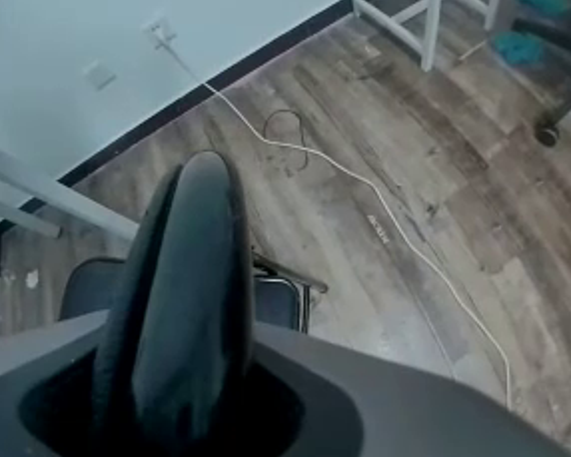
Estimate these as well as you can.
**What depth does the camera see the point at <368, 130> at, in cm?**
96.3 cm

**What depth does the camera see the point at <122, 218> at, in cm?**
86.6 cm

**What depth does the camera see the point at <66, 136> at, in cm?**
91.6 cm

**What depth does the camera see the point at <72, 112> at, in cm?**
84.5 cm

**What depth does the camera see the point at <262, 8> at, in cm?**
89.3 cm

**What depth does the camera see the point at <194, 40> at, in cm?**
86.9 cm

